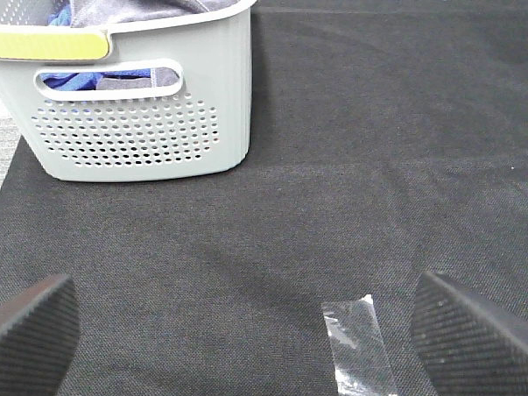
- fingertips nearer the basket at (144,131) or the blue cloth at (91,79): the basket
